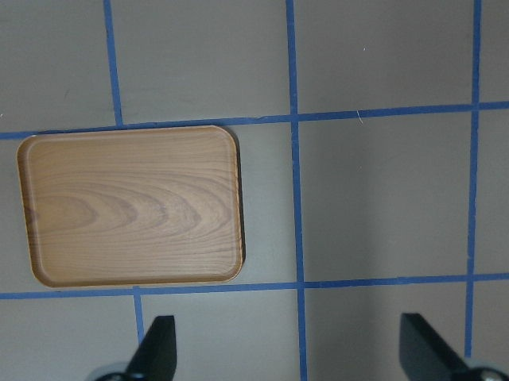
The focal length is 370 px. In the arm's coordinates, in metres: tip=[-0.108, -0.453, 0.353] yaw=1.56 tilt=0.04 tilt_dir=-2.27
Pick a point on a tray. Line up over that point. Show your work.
Tray: at (135, 206)
Going straight down, the gripper lands at: (274, 209)
Offset right in the image ≈ -0.200 m
Offset up in the image ≈ 0.008 m
Image right, in the arm's axes = (cos(yaw), sin(yaw)) = (cos(1.56), sin(1.56)) = (0.011, 1.000)
Image up, in the arm's axes = (-sin(yaw), cos(yaw)) = (-1.000, 0.011)
Move = offset right × image right + offset up × image up = -0.200 × (0.011, 1.000) + 0.008 × (-1.000, 0.011) = (-0.010, -0.200) m
Target = tip + move = (-0.108, -0.453) + (-0.010, -0.200) = (-0.118, -0.653) m
Length of the move = √((-0.010)² + (-0.200)²) = 0.200 m
Lined up before the move (within 0.02 m)? 0.200 ≥ 0.02, so no
